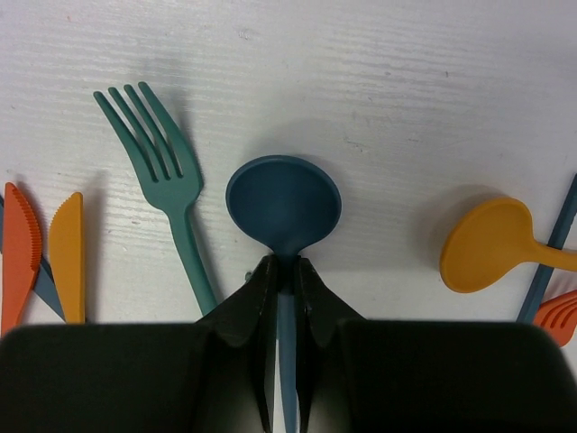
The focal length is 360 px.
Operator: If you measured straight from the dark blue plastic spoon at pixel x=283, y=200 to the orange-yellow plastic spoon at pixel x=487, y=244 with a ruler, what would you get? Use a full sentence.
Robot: The estimated distance from the orange-yellow plastic spoon at pixel x=487, y=244 to the dark blue plastic spoon at pixel x=283, y=200 is 7.9 cm.
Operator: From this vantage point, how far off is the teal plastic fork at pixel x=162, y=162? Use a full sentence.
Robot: Along the camera's viewing axis, the teal plastic fork at pixel x=162, y=162 is 13.0 cm out.
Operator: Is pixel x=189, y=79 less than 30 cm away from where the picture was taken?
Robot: yes
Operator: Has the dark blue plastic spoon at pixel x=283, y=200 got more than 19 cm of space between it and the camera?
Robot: no
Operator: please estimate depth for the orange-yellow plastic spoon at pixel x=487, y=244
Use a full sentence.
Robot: The estimated depth of the orange-yellow plastic spoon at pixel x=487, y=244 from the camera is 13.4 cm.
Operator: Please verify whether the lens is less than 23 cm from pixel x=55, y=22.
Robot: yes
